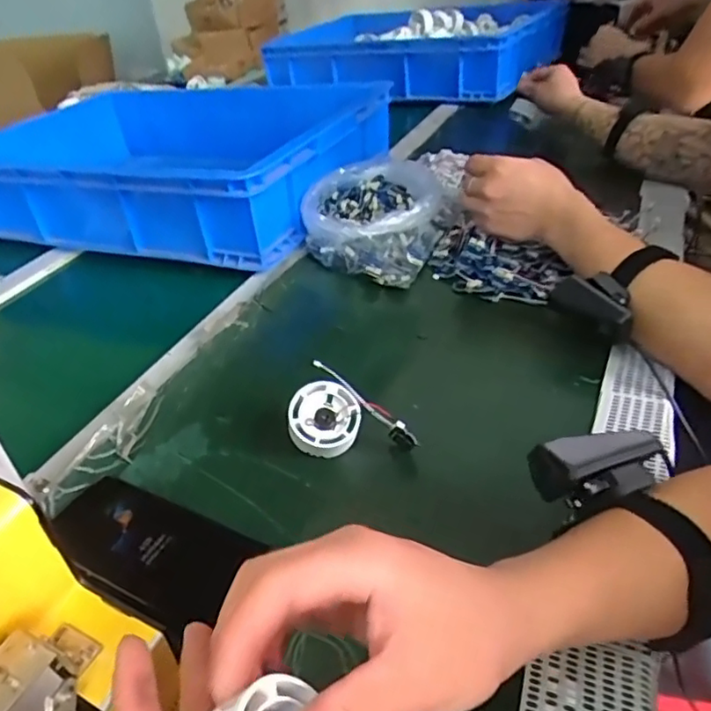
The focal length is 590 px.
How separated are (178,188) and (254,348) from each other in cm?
22.9

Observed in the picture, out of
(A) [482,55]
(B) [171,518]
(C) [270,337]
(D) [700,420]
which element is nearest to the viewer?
(B) [171,518]

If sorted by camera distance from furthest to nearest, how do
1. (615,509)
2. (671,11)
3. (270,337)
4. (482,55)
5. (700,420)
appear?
(671,11), (482,55), (270,337), (700,420), (615,509)

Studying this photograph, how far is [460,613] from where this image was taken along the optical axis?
0.228 metres

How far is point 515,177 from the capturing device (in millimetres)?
624

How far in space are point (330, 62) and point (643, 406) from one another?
1.141 m

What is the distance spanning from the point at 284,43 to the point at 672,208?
0.978m

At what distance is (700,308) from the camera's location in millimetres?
482

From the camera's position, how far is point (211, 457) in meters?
0.468

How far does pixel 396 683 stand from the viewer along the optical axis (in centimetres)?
21.2

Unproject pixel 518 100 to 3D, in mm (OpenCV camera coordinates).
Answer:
(284, -445, 1082)

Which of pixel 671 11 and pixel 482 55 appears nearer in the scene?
pixel 482 55

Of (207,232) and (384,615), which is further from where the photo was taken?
(207,232)

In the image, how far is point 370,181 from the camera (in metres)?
0.832

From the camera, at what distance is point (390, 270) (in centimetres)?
66.7

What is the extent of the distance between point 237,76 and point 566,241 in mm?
1517

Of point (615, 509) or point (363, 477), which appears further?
point (363, 477)

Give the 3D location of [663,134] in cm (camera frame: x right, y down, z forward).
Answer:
(43.0, -31.0, 87.9)

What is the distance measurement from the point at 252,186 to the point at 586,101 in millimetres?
600

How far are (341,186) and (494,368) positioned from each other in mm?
392

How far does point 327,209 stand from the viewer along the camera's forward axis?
0.790m

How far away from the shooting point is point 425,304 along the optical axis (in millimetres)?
650

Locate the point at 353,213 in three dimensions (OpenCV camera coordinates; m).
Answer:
(-0.004, -0.184, 0.783)
